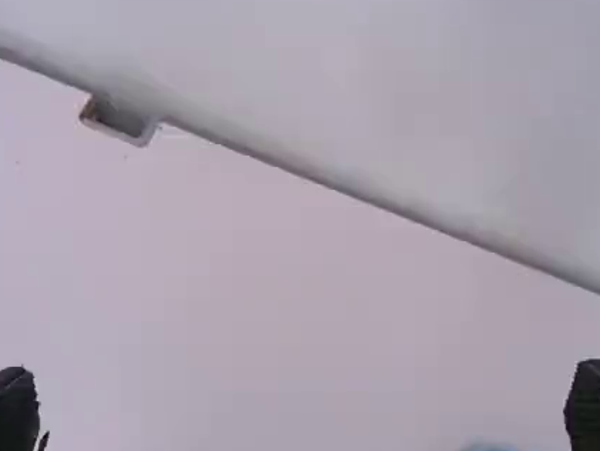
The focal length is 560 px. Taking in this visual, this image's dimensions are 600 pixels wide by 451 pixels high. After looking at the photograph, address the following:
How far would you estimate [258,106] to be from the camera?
1.561ft

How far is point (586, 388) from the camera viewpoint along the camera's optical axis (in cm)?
9.1

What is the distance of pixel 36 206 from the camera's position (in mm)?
447

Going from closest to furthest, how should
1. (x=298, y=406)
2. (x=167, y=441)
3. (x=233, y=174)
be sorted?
(x=167, y=441)
(x=298, y=406)
(x=233, y=174)

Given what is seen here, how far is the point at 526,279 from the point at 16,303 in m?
0.428

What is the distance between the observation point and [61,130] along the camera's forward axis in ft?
1.570

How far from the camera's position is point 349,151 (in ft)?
1.602

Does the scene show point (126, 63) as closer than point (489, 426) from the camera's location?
No

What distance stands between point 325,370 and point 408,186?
17.8 cm

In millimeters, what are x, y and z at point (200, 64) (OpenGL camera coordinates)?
(-82, 132, -453)

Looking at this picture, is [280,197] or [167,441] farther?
[280,197]

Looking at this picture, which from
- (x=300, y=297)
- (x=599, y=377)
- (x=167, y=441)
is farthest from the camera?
(x=300, y=297)

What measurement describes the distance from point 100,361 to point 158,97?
237 millimetres

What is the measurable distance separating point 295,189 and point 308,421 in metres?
0.195

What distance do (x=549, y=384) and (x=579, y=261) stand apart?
121mm

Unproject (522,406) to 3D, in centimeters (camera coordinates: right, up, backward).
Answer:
(18.1, -14.7, -46.2)

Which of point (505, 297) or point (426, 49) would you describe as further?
point (505, 297)

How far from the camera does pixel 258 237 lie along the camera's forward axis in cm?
47.6

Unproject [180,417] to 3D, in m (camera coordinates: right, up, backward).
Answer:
(-0.085, -0.136, -0.407)

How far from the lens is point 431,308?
482mm

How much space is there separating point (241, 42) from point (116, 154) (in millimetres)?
152

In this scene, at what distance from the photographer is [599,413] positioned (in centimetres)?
8.7

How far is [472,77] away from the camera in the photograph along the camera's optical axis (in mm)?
377
